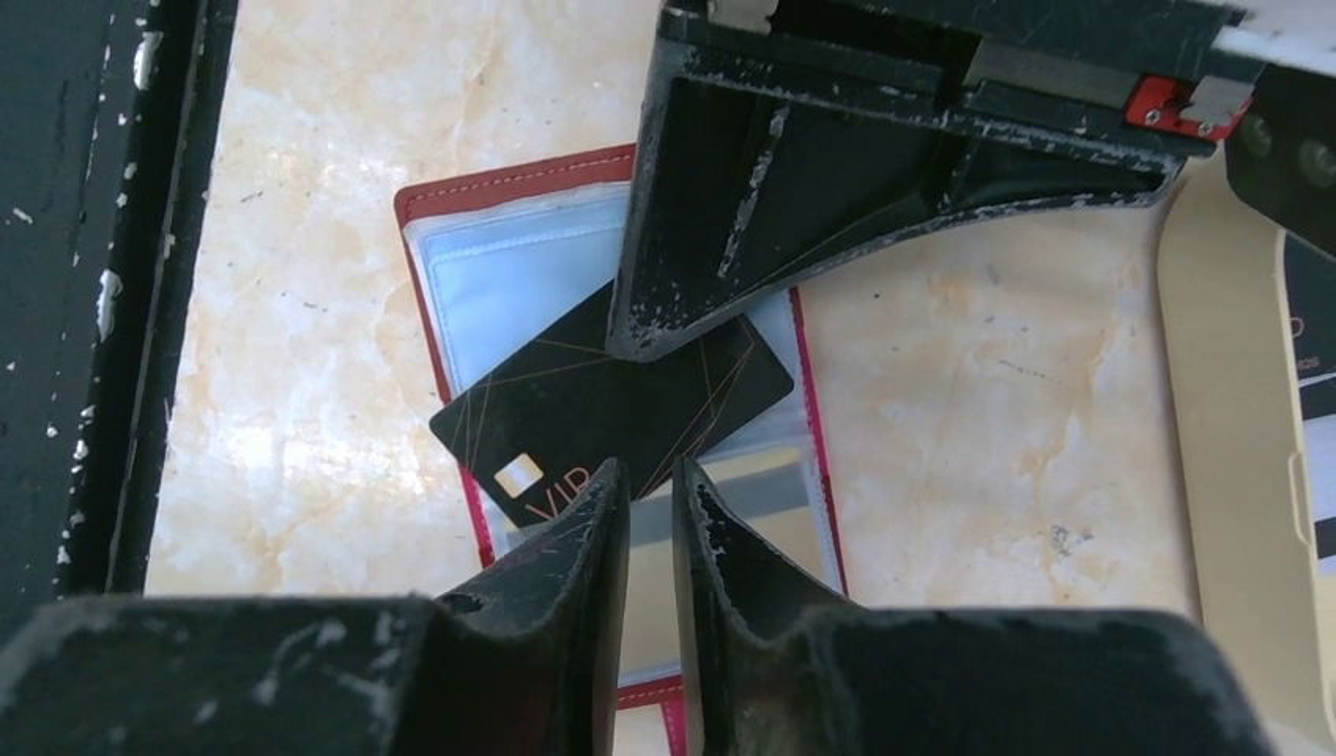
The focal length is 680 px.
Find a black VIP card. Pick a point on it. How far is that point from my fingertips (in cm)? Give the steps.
Where the fingertips would meet: at (650, 477), depth ≈ 14.9 cm
Black VIP card: at (567, 408), depth ≈ 18.6 cm
Ahead = object depth - fingertip depth = 18.6 - 14.9 = 3.7 cm
Right of the fingertips ≈ -2.3 cm
Down from the fingertips ≈ -1.3 cm
Straight-line distance = sqrt(ahead^2 + right^2 + down^2) = sqrt(3.7^2 + (-2.3)^2 + (-1.3)^2) = 4.5 cm
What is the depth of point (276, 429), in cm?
18.8
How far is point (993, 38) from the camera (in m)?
0.102
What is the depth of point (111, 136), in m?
0.174
